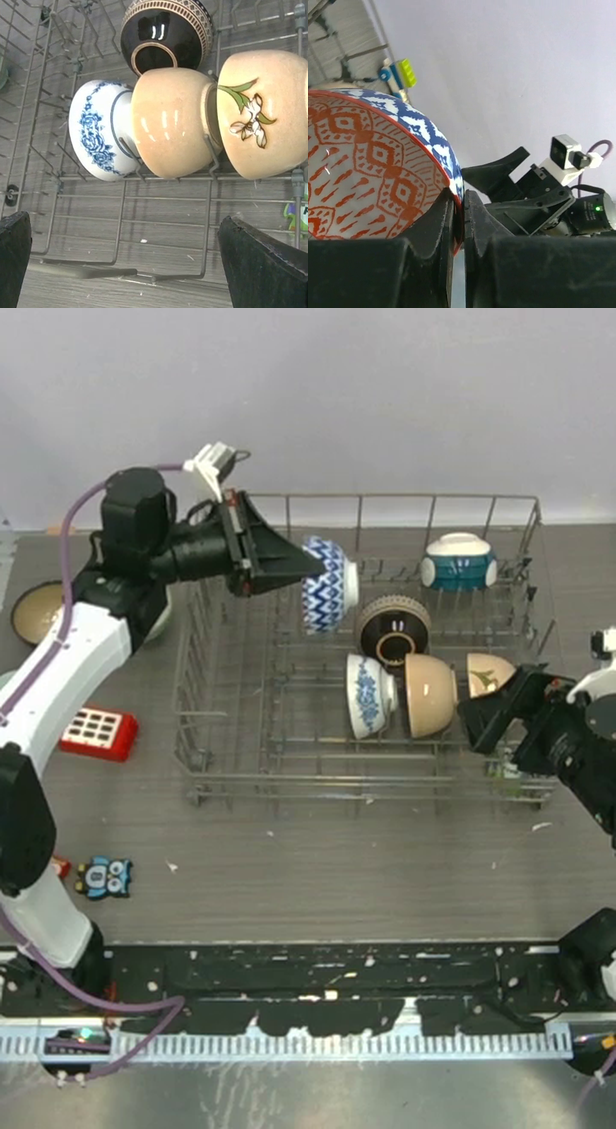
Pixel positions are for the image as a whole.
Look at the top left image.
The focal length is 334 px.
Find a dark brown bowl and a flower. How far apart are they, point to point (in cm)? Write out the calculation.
Dark brown bowl: pixel (166, 28), depth: about 35.0 cm
Flower: pixel (256, 108), depth: about 25.4 cm
Gap in the image plane: about 12.1 cm
Depth gap = 35.0 - 25.4 = 9.6 cm
Distance = sqrt(gap in the image plane^2 + depth gap^2) = sqrt(12.1^2 + 9.6^2) = 15.4 cm
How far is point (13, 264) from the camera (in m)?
0.13
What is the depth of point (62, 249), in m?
0.48
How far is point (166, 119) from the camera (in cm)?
29.4
